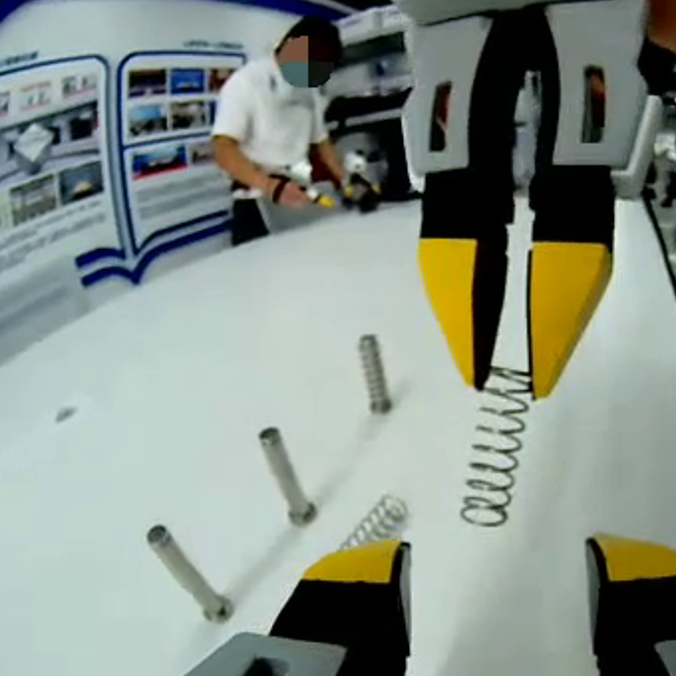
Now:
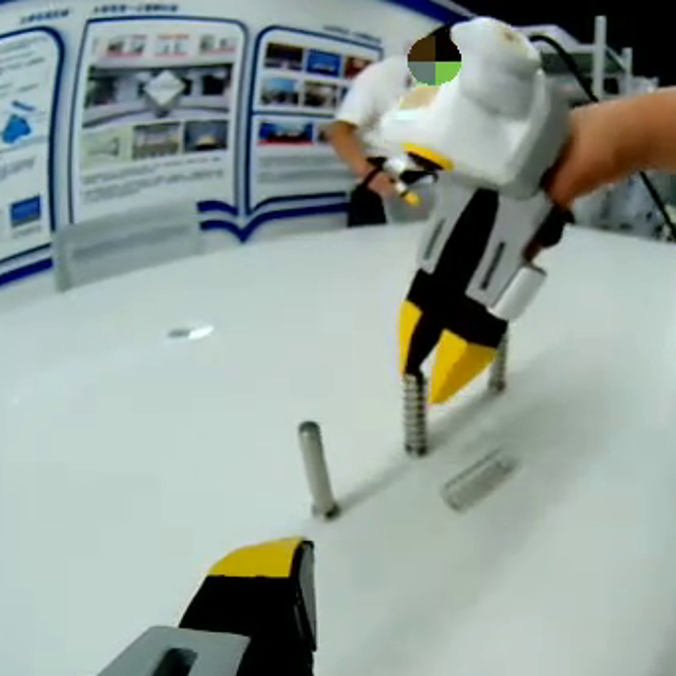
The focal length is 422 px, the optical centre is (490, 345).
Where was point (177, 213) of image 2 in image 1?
[57, 275]
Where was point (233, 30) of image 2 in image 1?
[93, 66]
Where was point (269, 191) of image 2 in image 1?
[152, 226]
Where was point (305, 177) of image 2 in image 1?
[184, 204]
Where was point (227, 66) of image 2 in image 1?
[92, 105]
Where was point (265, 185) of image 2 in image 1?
[147, 221]
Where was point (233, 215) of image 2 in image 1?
[122, 259]
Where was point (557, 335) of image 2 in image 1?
hidden
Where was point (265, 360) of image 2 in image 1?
[144, 429]
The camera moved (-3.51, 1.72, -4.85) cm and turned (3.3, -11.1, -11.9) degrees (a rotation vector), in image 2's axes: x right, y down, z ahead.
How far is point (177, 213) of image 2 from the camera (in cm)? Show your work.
In image 1: (57, 275)
Lens distortion: too large to triangulate
Depth ~ 81.0 cm
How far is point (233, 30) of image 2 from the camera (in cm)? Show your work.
In image 1: (93, 66)
Lens distortion: too large to triangulate
Depth ~ 141.8 cm
